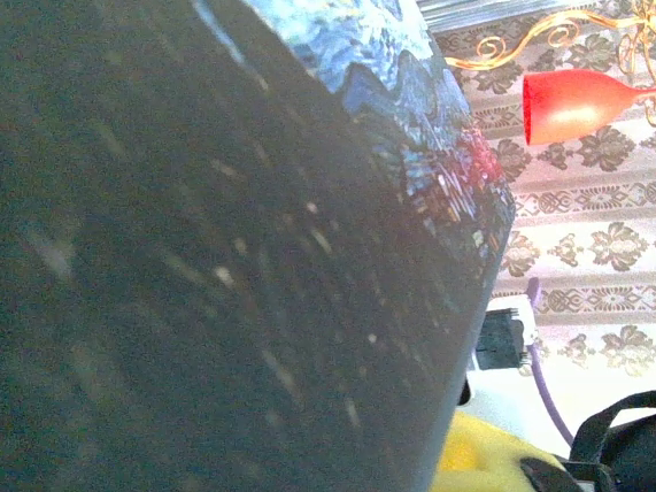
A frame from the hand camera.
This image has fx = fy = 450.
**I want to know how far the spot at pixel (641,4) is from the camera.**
roughly 59.5 centimeters

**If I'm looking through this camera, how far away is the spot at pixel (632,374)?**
roughly 59.7 centimeters

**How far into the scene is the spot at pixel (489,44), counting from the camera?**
roughly 68.6 centimeters

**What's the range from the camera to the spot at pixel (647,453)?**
roughly 19.2 centimeters

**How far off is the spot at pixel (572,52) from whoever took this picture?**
roughly 67.7 centimeters

